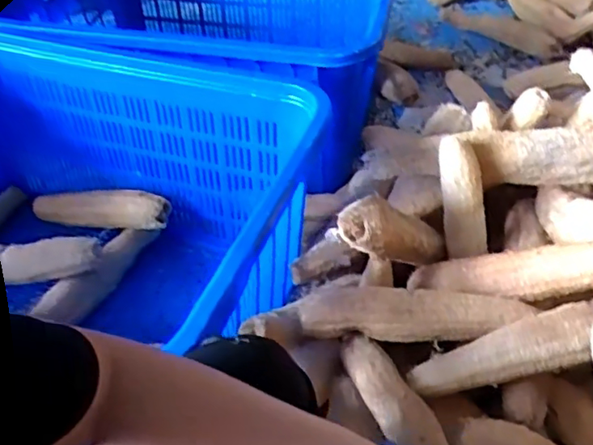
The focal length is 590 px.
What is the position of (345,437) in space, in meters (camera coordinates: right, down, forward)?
(0.035, 0.153, 0.424)

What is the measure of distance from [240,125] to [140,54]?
0.726 ft

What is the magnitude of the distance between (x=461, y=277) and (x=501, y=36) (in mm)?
1232

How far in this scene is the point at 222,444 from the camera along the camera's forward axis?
16.29 inches

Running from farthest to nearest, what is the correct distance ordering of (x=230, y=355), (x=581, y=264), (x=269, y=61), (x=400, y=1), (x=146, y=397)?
(x=400, y=1) → (x=269, y=61) → (x=581, y=264) → (x=230, y=355) → (x=146, y=397)

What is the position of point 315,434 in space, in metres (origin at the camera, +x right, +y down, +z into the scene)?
(0.013, 0.151, 0.423)

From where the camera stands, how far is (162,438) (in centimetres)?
41.4

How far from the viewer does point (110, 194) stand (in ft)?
3.795

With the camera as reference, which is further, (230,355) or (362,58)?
(362,58)

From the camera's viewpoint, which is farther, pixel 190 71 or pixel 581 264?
pixel 190 71

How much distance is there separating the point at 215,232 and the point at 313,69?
38.8 centimetres

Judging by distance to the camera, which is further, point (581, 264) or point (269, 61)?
point (269, 61)

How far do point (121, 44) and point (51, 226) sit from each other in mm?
464

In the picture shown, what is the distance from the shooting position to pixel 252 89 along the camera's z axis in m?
0.982

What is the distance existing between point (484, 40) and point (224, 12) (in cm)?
80.6

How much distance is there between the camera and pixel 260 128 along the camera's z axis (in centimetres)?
99.6

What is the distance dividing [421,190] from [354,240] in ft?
0.836

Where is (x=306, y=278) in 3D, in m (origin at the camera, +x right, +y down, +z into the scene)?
(0.017, 0.099, 1.039)

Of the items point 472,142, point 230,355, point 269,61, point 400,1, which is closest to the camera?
point 230,355

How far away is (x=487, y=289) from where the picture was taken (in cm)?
82.9

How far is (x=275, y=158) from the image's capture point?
103.7 centimetres

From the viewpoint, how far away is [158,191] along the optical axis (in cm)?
118.1

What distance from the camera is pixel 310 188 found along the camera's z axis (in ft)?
3.774
